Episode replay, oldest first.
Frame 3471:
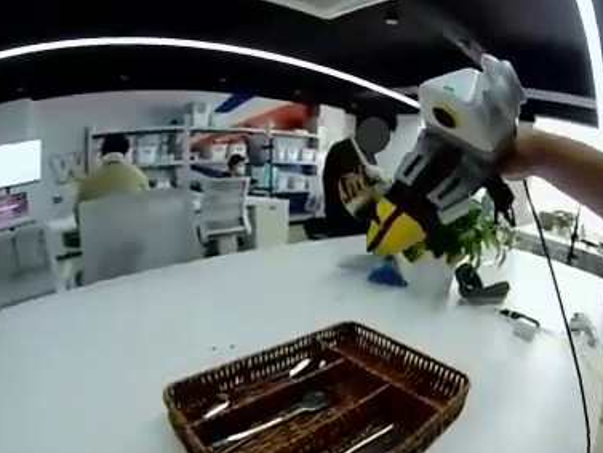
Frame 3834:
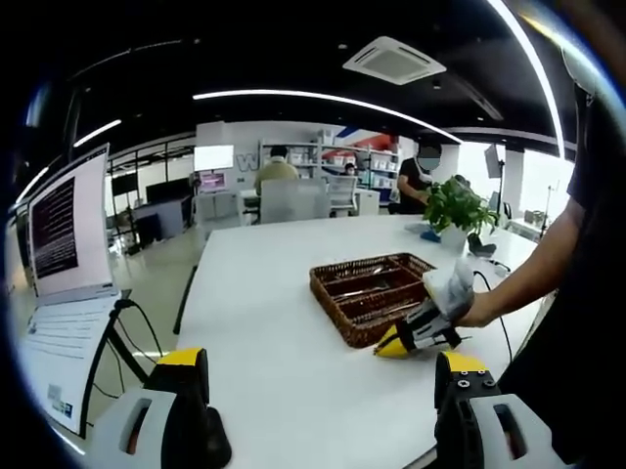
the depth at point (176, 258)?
About 2409 mm.
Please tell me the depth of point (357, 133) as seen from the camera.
About 4617 mm.
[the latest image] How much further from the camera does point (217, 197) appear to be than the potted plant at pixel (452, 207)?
About 999 mm.
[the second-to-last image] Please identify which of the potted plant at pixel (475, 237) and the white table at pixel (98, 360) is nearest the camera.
The white table.
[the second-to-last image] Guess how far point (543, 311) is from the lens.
About 784 mm.
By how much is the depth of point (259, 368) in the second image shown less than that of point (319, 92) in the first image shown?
5161 mm.
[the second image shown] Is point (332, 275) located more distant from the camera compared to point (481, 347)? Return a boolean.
True
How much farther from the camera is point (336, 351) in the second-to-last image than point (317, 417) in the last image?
249 mm.
